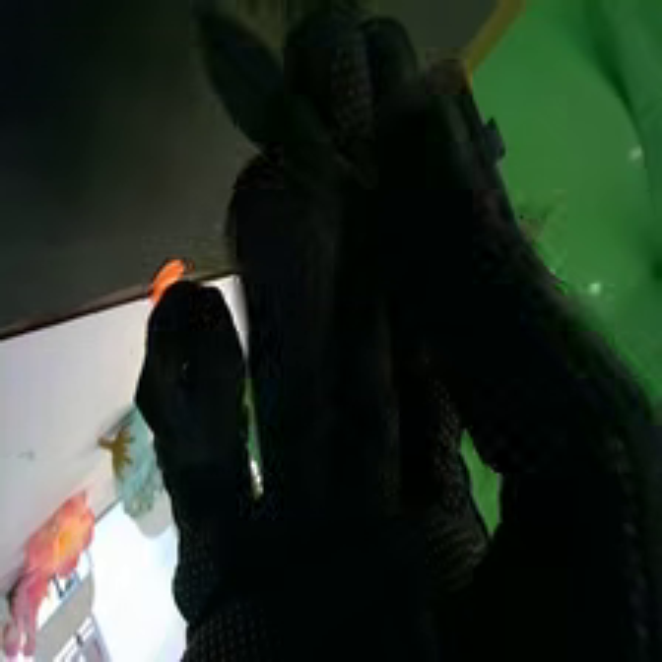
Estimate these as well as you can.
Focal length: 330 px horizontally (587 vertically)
Report the depth value at point x=539, y=84. (Unit: centimeters) No need to be exact. Just the number.
105
Is point x=146, y=633 less than 500 cm from the camera?
Yes.
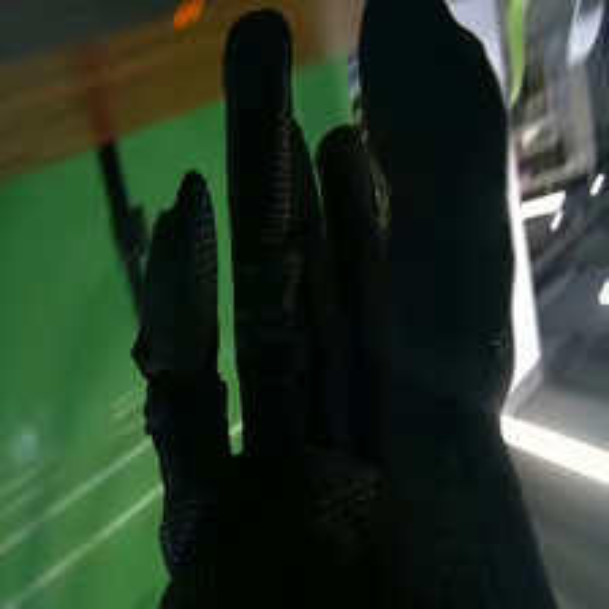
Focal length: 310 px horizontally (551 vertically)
Report the depth value at point x=50, y=539. (Unit: centimeters) No need to be exact. Just the number.
97
Is point x=80, y=515 less than 40 cm from the camera?
No.
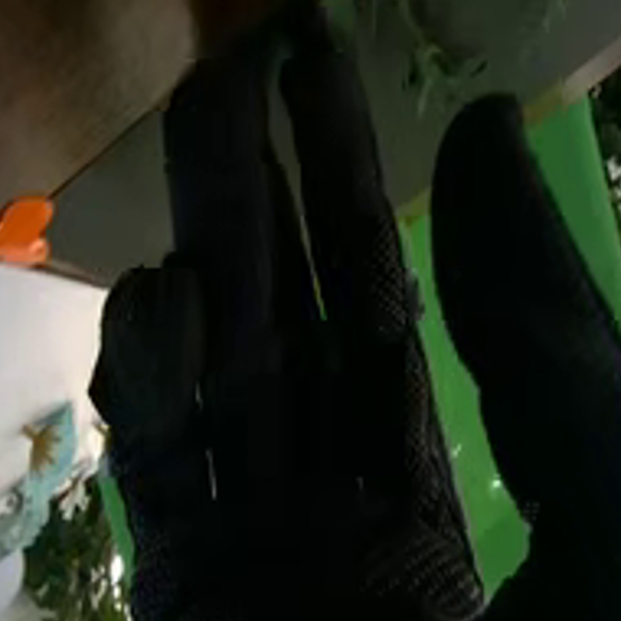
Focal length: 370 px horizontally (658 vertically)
Report the depth value at point x=96, y=576. (Unit: centimeters) No need to be exact. Just the number.
265
Is point x=67, y=616 less than 430 cm from the camera?
Yes.
